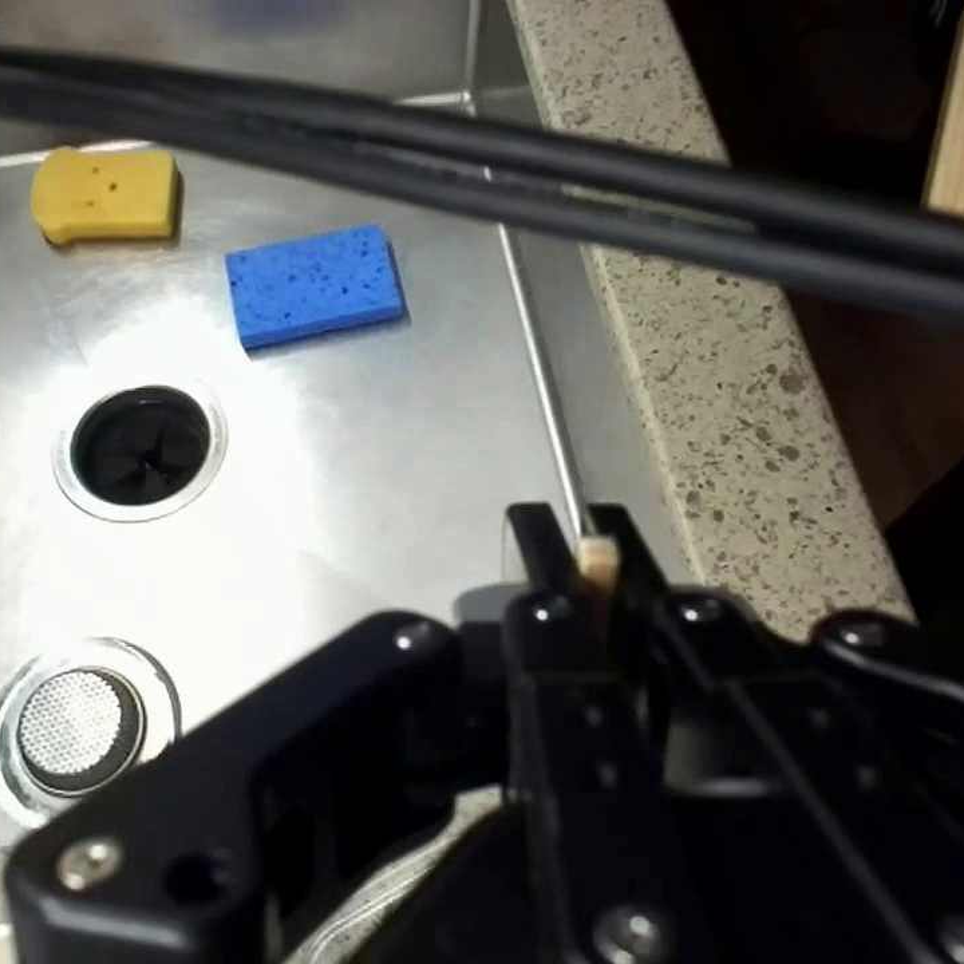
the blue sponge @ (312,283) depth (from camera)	667 mm
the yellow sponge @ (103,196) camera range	698 mm
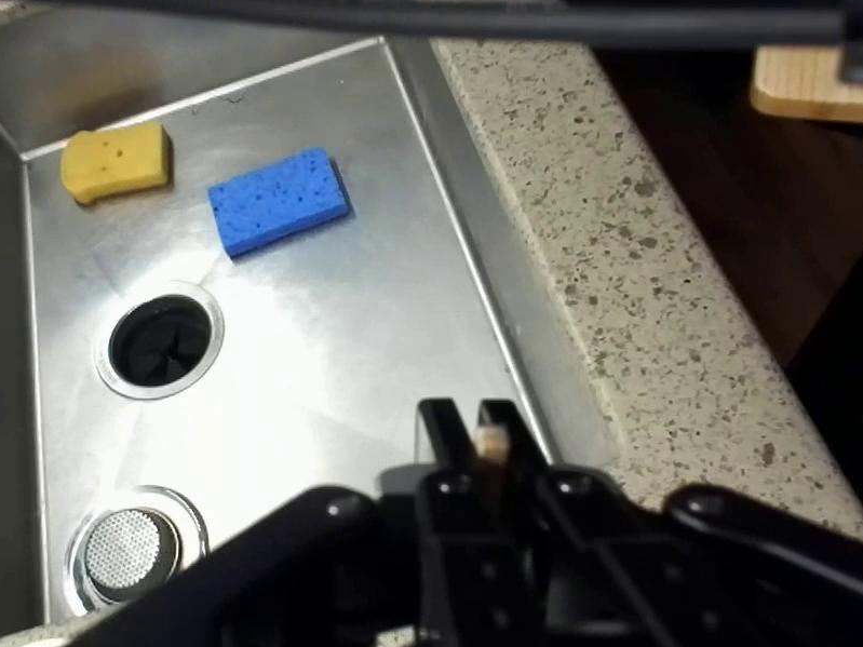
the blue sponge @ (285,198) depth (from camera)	683 mm
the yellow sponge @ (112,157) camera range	739 mm
